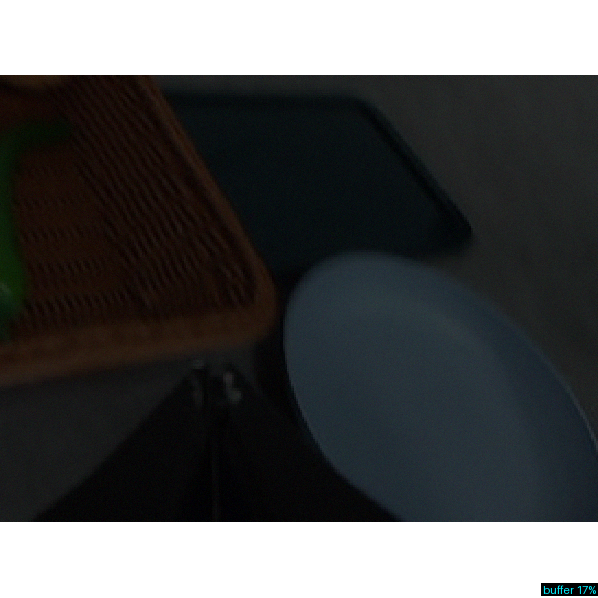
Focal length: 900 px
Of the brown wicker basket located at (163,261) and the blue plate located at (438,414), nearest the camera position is the brown wicker basket.
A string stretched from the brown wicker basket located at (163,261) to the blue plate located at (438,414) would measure 18.4 centimeters.
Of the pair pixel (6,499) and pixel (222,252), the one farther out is pixel (222,252).
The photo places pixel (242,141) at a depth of 59.1 centimeters.
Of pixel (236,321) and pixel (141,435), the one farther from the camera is pixel (236,321).
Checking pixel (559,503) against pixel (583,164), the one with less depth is pixel (559,503).
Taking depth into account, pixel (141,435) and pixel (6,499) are 27.4 centimeters apart.
